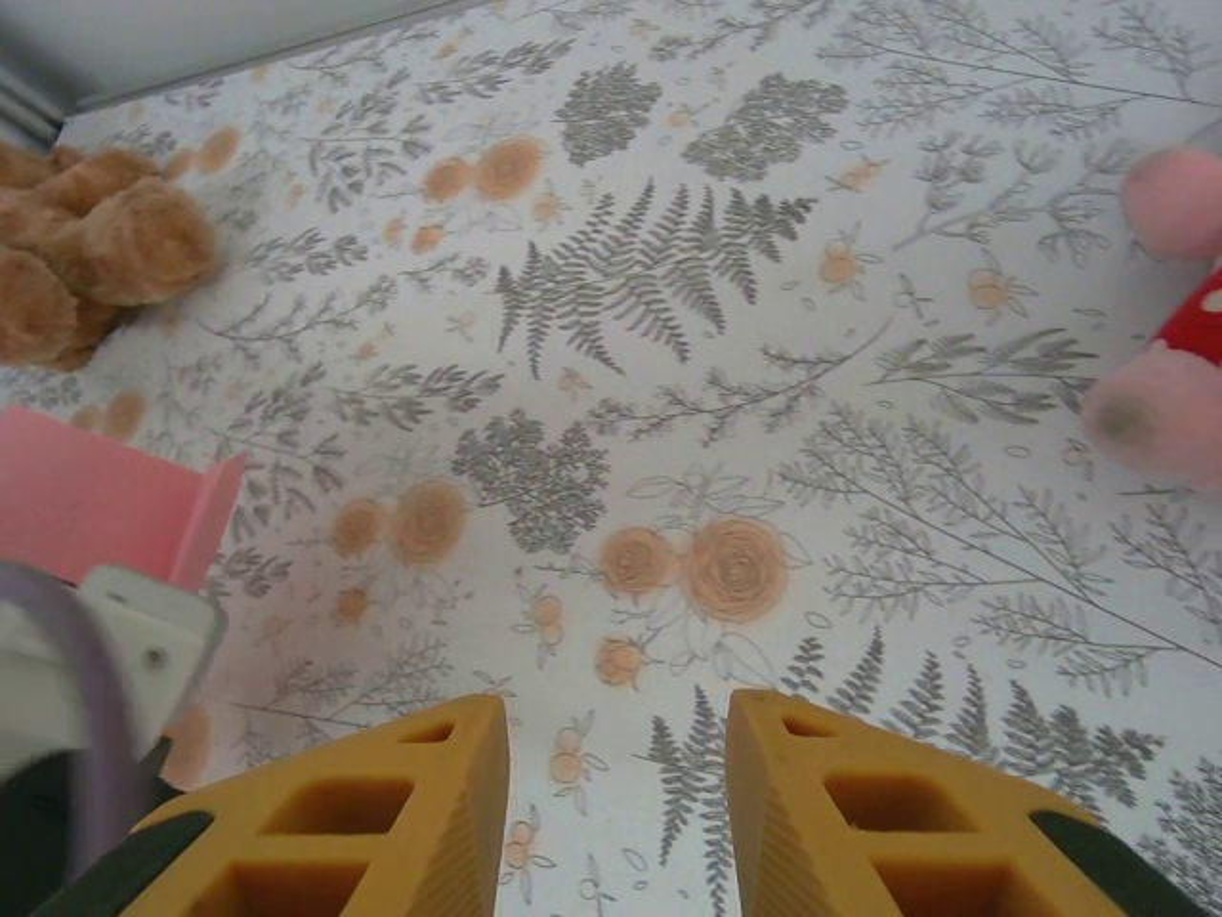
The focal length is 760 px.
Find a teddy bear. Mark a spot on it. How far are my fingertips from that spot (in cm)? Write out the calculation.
Where the fingertips would meet: pixel (617, 731), depth ≈ 9.4 cm
Teddy bear: pixel (104, 239), depth ≈ 42.0 cm
Forward = object depth - fingertip depth = 42.0 - 9.4 = 32.6 cm
Right of the fingertips ≈ -28.7 cm
Down from the fingertips ≈ -15.7 cm
Total distance = √(forward² + right² + down²) = √(32.6² + (-28.7)² + (-15.7)²) = 46.2 cm
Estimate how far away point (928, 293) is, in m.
0.288
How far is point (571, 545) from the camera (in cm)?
31.5
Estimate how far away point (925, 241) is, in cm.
29.5
